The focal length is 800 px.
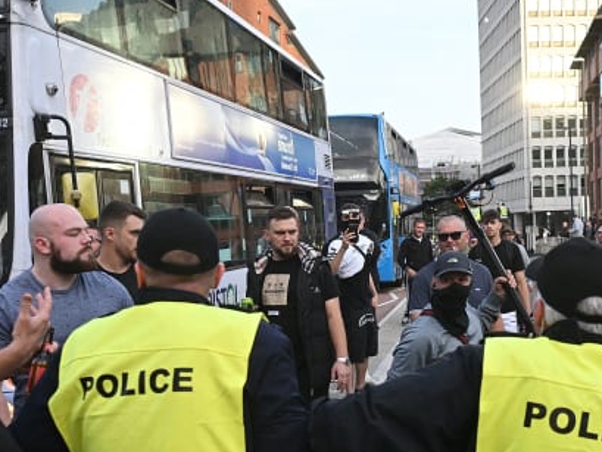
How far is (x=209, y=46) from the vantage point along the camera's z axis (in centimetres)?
937

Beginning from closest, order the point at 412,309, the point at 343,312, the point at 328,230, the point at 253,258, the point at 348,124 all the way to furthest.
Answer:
1. the point at 412,309
2. the point at 343,312
3. the point at 253,258
4. the point at 328,230
5. the point at 348,124

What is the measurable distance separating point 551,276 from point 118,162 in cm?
529

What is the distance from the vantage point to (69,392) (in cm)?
224

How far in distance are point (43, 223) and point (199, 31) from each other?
570 centimetres

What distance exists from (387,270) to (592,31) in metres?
41.5

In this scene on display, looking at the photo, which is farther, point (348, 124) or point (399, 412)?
point (348, 124)

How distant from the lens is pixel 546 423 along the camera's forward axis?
191 cm

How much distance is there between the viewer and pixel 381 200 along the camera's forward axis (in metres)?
6.06

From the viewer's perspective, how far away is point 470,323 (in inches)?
164

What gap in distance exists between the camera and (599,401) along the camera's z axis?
1888 millimetres

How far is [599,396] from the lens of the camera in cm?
190

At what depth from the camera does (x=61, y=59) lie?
6.24 m

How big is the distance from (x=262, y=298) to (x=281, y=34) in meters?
39.8

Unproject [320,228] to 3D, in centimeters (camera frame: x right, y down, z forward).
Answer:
(38, 8, 1408)

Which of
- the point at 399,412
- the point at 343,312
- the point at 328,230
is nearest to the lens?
the point at 399,412

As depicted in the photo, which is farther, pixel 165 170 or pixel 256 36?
pixel 256 36

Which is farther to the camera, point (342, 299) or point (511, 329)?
point (342, 299)

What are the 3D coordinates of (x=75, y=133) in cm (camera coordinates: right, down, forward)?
(-163, -66, 628)

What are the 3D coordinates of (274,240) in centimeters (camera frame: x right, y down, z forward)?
(-17, 12, 602)

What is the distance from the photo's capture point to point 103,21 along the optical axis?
7057 mm

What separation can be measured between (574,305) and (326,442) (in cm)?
76

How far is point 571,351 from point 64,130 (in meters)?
4.74
